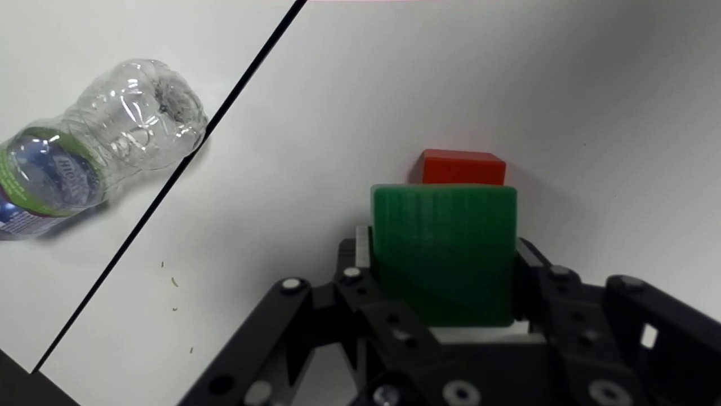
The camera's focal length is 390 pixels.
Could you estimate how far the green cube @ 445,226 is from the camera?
0.139 m
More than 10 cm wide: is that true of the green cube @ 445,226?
no
